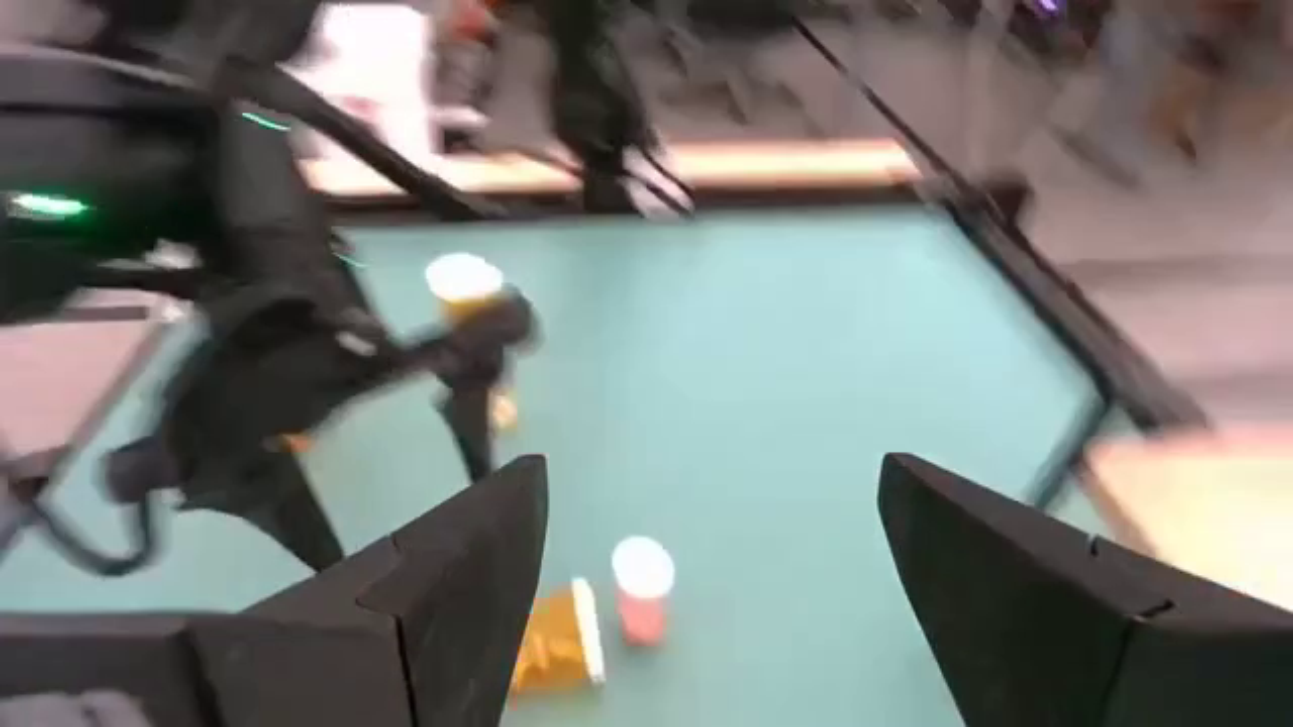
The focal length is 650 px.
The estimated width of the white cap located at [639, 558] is 2.8 centimetres.
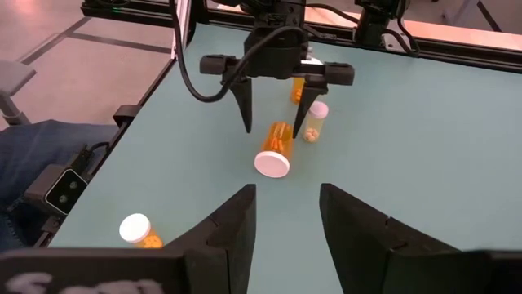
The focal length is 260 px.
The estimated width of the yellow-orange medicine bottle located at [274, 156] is 3.9 centimetres.
